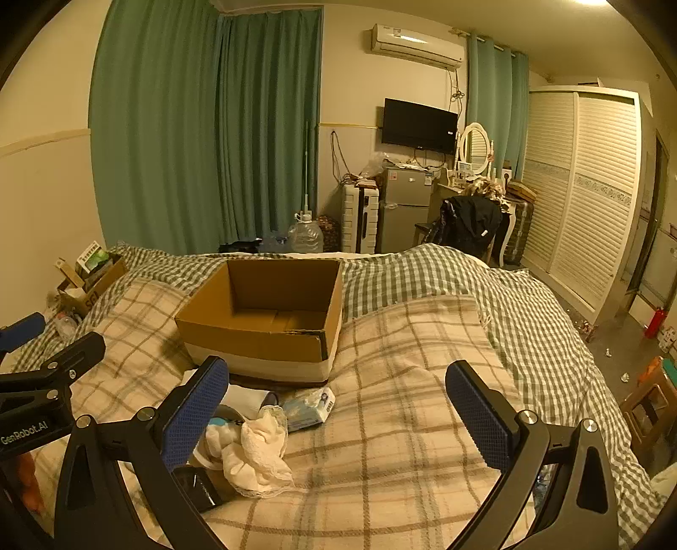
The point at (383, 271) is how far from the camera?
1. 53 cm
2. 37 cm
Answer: 1
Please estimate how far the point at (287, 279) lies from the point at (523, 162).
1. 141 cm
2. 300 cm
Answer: 2
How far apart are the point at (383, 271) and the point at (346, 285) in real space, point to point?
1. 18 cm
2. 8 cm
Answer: 2
